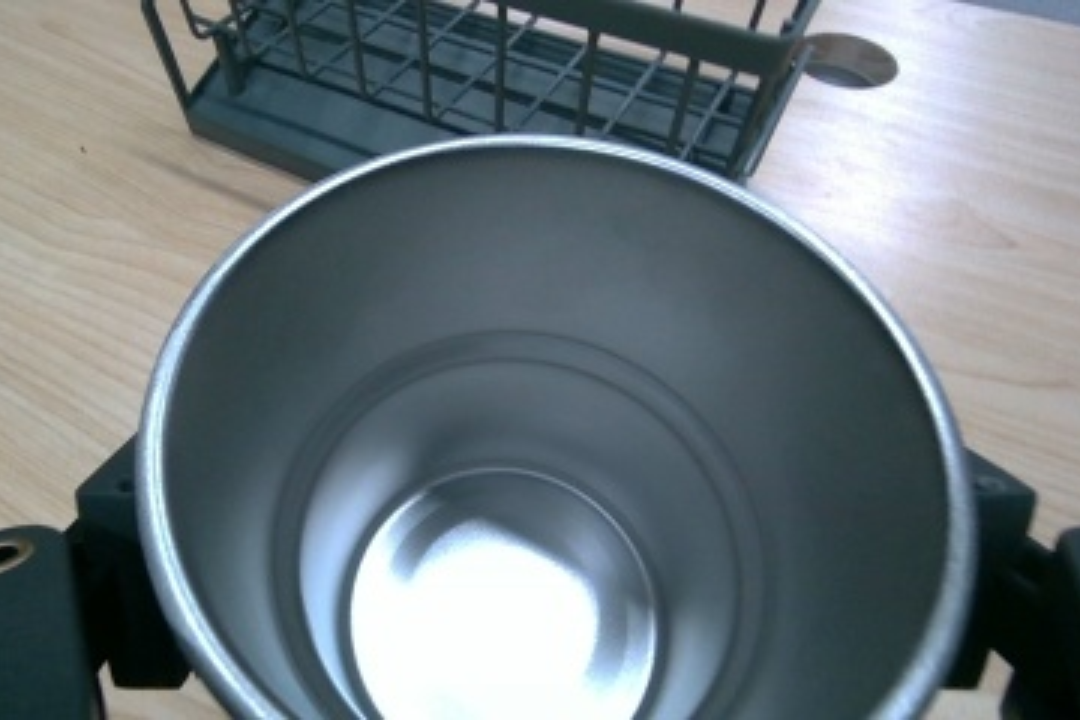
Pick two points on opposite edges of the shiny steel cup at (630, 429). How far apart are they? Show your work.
Physical span ≈ 7.4 cm
Edges: (142, 429), (955, 429)
Span in pixels = 955 − 142 = 813 px
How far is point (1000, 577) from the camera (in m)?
0.066
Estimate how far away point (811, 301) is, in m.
0.072
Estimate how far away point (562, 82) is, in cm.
28.2
